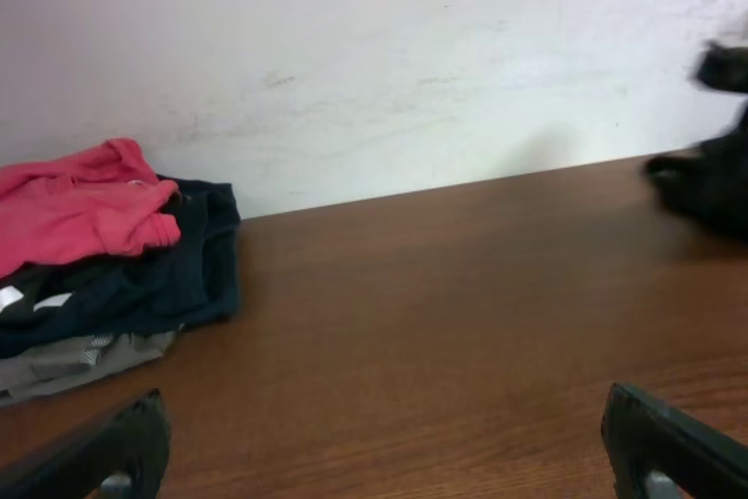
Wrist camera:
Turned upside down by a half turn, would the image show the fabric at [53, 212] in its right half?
yes

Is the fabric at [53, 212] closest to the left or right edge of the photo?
left

